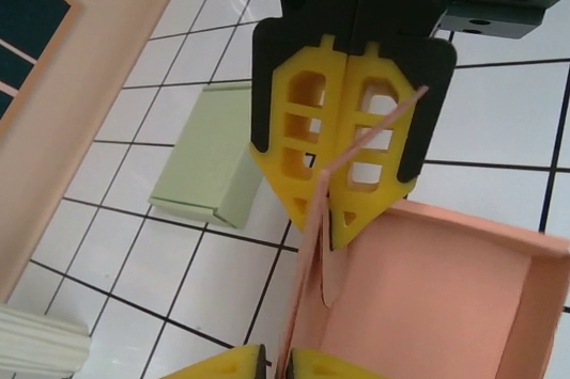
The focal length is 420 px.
Q1. To open up the sideways distance to the ribbed white vase, should the arm shift right or left as seen by the wrist camera?
A1. right

Q2. If the gripper swept sideways toward the ribbed white vase, which of its sides, left or right, would the gripper reach last, as seen from the camera?
A2. left

Q3. Should the operator aim the camera further left or right to push the paper box at (443, 306) out of the frame sooner?
A3. left

Q4. After a horizontal flip of this frame, like a selfie preview, where would the paper box at (443, 306) appear: right or left?
A4. left

